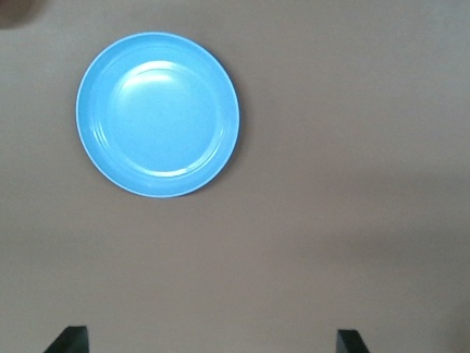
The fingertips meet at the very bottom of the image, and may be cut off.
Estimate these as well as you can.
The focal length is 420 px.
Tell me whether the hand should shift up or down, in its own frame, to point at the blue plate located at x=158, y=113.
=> up
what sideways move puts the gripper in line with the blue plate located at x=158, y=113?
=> left by 9.3 cm
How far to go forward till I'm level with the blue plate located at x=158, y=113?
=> 37.7 cm
